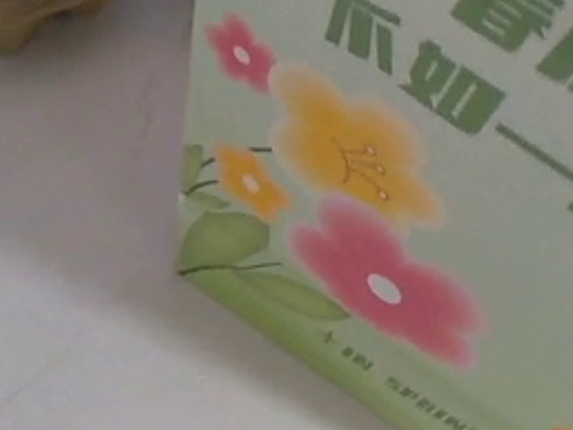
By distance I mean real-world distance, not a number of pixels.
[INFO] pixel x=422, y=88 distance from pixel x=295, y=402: 7.1 in
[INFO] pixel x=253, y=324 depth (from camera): 13.8 in
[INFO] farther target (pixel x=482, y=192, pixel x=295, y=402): pixel x=295, y=402
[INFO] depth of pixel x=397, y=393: 12.4 in
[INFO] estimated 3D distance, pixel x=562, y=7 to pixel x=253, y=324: 8.8 in
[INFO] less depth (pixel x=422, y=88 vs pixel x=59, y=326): pixel x=422, y=88
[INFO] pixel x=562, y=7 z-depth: 6.0 in
